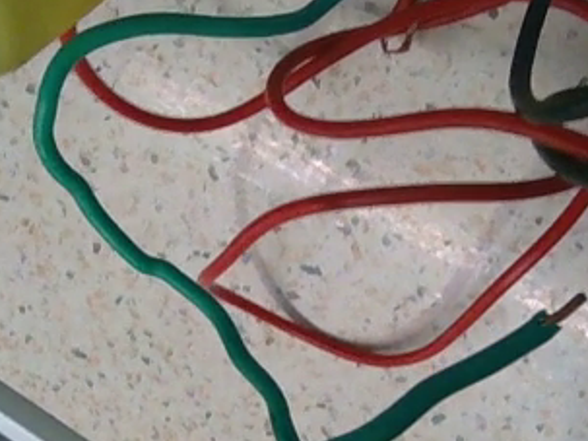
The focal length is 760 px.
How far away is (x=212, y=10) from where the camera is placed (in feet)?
0.58

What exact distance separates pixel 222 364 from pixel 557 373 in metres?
0.09

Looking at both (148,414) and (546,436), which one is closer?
(546,436)

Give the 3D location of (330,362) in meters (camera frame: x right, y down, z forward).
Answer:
(0.009, 0.036, 0.192)

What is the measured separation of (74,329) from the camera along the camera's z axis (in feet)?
0.74

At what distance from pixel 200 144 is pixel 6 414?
0.13 meters

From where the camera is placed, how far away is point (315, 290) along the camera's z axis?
0.19 metres

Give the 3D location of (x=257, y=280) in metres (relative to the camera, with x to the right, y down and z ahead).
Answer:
(-0.009, 0.016, 0.194)

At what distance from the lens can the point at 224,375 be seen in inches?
8.17

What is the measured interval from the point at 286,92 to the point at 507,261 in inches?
2.41

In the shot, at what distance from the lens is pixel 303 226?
0.601 ft

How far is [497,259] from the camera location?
16.6 cm

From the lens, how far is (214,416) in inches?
8.42

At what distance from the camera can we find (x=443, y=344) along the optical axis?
0.17m

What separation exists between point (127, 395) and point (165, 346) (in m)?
0.03

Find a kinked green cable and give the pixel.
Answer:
[239, 354]

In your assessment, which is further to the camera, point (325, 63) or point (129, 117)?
point (129, 117)

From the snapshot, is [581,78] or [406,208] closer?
[581,78]
